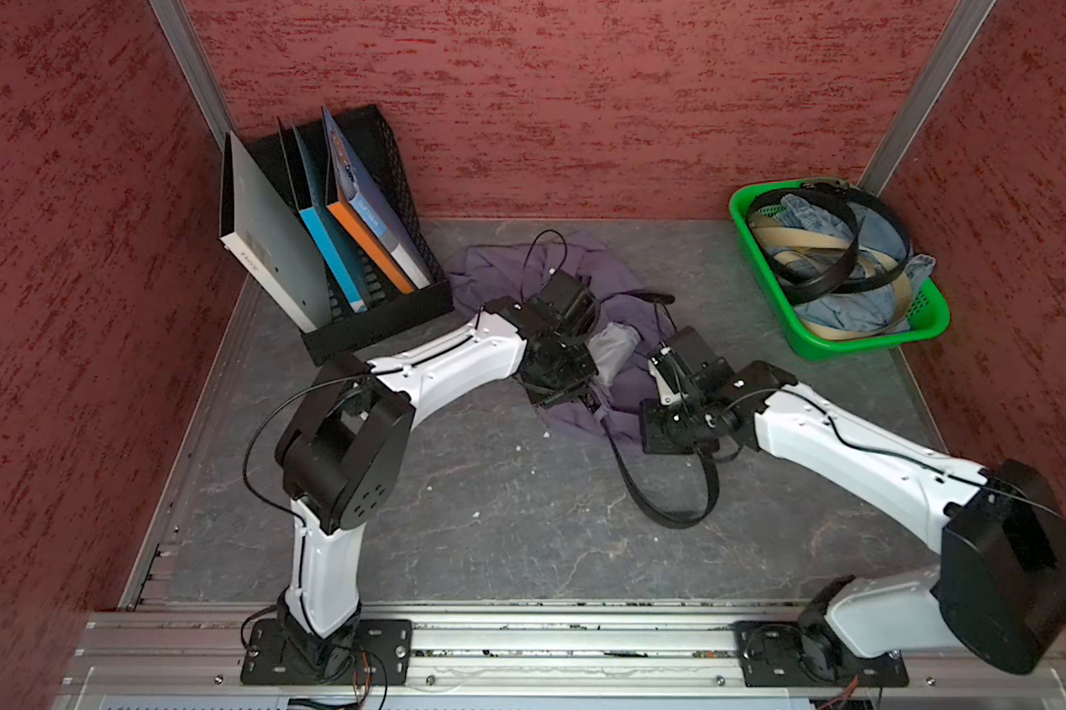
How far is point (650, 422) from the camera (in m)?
0.77
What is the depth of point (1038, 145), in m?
0.81
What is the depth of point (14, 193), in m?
0.66
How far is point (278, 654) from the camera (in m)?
0.75
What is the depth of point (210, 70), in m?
1.00
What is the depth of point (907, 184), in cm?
109.1
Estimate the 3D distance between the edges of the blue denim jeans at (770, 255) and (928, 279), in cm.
24.8
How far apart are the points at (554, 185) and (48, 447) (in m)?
0.87
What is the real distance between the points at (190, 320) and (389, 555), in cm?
51.4
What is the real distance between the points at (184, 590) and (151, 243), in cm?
48.2
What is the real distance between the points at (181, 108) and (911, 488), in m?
1.08
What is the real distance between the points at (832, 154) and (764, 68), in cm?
25.6
